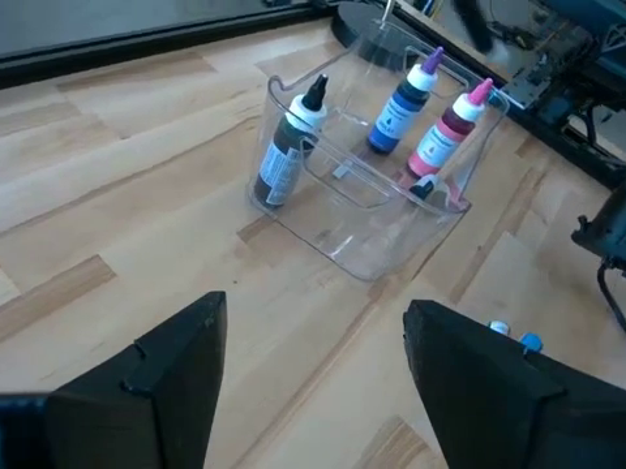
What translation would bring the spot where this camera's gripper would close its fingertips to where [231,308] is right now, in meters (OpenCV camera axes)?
(-0.060, 0.032, 0.186)

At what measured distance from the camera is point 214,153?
384mm

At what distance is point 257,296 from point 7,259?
6.73 inches

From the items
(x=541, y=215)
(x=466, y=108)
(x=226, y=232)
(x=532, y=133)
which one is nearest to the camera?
(x=226, y=232)

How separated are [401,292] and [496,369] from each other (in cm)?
28.8

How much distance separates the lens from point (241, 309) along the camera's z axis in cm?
29.8

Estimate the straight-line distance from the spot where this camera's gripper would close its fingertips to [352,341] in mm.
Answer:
212

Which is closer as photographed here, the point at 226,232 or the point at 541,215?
the point at 226,232

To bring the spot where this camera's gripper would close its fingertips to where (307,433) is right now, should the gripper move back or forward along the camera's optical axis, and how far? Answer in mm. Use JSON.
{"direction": "forward", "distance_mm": 153}

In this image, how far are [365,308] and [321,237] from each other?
71 millimetres

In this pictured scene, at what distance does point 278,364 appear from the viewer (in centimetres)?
28.3

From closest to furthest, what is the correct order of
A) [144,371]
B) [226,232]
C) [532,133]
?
[144,371] → [226,232] → [532,133]

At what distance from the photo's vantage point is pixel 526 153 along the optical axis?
564 millimetres

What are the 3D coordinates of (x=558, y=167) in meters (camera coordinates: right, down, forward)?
(0.315, -0.086, 0.568)

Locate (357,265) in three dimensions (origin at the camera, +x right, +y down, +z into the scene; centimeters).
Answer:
(3.7, 2.6, 35.7)

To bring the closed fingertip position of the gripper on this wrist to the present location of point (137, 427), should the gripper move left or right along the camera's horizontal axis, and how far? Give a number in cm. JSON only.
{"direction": "left", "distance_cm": 2.3}

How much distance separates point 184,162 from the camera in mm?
366

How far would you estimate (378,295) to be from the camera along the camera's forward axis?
346 mm

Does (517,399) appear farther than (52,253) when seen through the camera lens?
No

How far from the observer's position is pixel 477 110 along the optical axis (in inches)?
16.03

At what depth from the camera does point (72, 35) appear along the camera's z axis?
1.354 feet

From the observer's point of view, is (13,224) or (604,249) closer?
(13,224)

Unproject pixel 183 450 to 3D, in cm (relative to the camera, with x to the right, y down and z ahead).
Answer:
(-2.2, 3.7, 7.0)

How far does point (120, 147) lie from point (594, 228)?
1.370 feet

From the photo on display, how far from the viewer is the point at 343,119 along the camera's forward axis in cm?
47.9

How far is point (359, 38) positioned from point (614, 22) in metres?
0.30
